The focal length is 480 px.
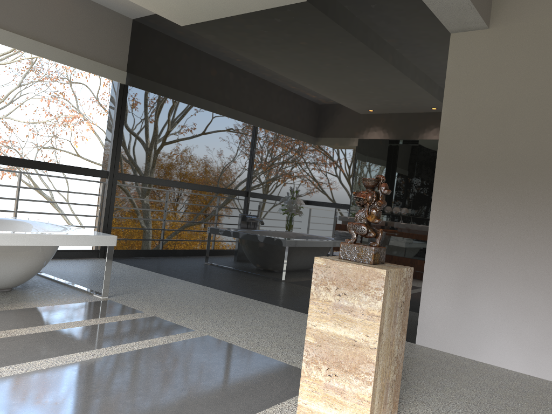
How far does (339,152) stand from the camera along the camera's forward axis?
13.2 feet

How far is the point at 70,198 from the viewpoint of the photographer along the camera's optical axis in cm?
737

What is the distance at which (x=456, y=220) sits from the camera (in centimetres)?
342

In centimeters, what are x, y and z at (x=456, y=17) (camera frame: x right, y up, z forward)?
(123, 126, 326)

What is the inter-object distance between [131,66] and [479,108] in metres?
4.20

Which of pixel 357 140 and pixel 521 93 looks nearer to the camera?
pixel 521 93

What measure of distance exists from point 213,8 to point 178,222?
2232mm

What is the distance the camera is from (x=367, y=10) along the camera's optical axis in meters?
3.98

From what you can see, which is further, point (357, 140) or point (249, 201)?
point (249, 201)

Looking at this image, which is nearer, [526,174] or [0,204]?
[526,174]

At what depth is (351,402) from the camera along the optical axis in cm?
187

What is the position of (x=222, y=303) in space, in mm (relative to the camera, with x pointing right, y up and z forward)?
(-463, -877, 4129)

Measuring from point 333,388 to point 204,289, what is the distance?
2.93 meters

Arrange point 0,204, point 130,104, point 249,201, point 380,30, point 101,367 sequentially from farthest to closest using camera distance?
1. point 0,204
2. point 130,104
3. point 249,201
4. point 380,30
5. point 101,367

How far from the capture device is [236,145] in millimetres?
4747

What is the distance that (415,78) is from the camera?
3.68 metres

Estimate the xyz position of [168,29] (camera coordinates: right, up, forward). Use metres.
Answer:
(-1.24, 2.00, 5.52)

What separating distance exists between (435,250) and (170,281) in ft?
8.88

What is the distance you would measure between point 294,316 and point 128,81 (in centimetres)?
370

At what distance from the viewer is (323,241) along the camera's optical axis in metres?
4.06

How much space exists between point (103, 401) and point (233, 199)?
2.88 m

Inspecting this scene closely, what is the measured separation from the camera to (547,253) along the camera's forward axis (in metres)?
3.06

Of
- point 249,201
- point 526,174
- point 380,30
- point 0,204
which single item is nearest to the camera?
point 526,174
